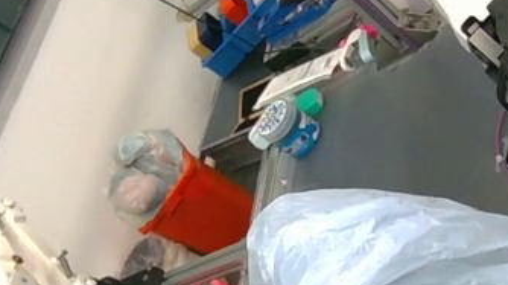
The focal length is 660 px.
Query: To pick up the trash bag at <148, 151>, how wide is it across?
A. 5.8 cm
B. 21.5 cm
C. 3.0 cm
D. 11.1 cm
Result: B.
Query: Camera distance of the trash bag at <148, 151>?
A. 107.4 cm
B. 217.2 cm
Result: B.
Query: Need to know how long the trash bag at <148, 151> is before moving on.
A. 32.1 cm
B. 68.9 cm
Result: A.
